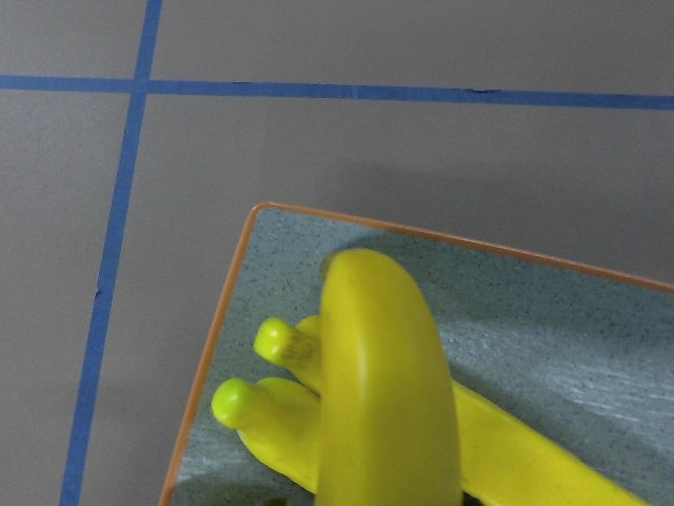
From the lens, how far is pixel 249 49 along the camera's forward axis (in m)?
0.323

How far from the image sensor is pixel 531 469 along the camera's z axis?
185 mm

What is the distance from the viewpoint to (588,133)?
0.304 meters

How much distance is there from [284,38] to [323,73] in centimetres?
3.8

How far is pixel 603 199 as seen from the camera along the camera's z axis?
0.957 feet

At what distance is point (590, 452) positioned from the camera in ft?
0.674

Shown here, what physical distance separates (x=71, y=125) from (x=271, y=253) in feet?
0.595

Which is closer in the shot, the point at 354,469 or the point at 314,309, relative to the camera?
the point at 354,469

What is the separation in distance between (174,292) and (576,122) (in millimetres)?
266

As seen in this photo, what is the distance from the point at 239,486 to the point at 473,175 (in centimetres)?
21.2

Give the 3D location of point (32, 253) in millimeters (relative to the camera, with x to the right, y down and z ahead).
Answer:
(-179, -1, 286)

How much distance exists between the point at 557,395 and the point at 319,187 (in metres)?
0.170

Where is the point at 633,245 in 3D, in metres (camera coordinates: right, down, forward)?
(0.172, -0.006, 0.284)

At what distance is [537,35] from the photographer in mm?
323

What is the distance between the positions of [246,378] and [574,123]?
249mm

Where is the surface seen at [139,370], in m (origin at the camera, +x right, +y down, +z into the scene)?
(-0.108, 0.063, 0.268)

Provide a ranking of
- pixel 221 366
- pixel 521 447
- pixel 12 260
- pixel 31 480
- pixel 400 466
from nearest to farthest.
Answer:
1. pixel 400 466
2. pixel 521 447
3. pixel 221 366
4. pixel 31 480
5. pixel 12 260

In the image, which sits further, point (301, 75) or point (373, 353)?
point (301, 75)

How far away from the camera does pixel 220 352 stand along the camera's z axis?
0.697 feet

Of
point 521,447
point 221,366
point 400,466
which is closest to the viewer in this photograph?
point 400,466

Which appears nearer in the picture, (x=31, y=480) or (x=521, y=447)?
(x=521, y=447)

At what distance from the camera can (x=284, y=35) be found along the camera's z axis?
326mm

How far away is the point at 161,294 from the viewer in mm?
279
